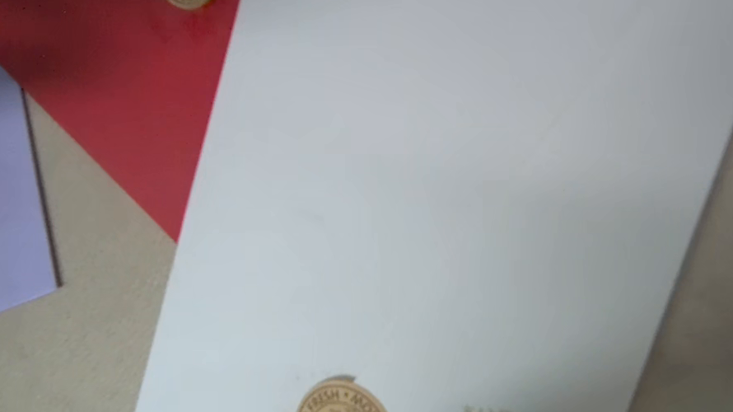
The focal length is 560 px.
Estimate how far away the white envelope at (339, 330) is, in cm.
13.2
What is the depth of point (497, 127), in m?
0.12
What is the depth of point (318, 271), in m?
0.13
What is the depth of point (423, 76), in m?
0.12
